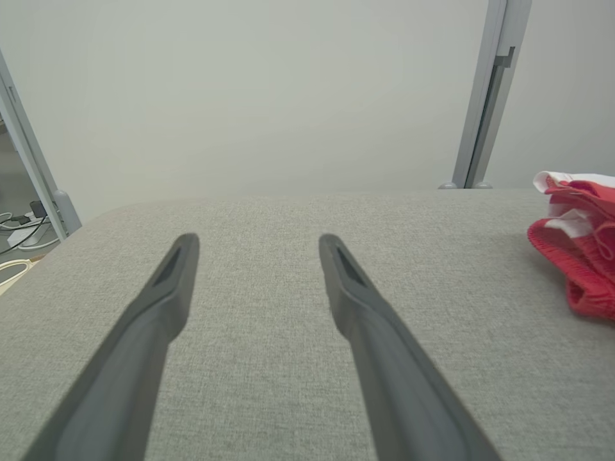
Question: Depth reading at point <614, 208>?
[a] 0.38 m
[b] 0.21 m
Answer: b

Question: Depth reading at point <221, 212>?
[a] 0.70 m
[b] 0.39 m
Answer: b

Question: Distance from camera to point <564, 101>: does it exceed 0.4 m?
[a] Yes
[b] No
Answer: a

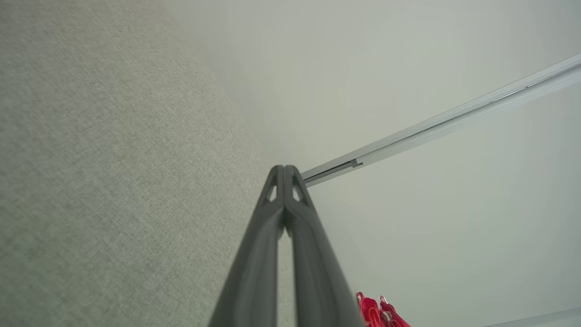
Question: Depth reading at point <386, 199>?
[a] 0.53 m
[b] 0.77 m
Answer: b

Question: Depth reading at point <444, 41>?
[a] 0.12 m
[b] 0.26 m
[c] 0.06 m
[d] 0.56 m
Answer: d

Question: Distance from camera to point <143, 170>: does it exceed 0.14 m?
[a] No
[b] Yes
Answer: b

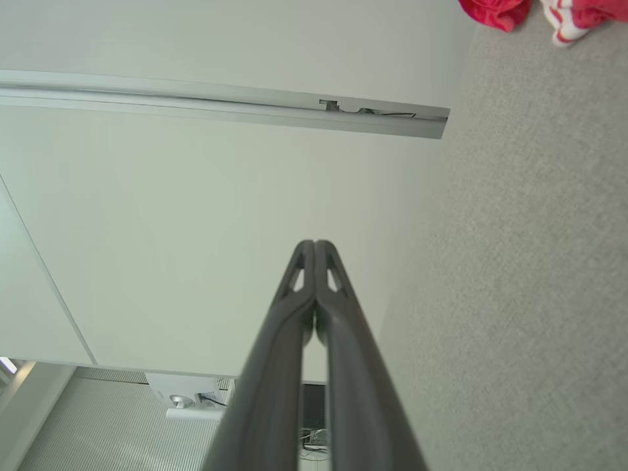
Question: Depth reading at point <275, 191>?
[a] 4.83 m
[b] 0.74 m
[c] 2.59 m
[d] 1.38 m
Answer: b

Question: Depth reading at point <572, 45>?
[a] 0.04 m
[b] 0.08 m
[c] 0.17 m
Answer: c

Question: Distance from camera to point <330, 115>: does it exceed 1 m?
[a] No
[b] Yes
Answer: a

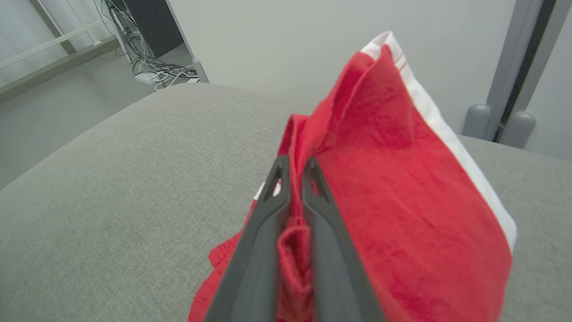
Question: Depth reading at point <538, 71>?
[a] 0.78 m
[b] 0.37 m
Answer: b

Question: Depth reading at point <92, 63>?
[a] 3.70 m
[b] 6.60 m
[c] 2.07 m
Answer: c

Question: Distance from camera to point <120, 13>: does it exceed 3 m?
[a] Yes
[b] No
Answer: b

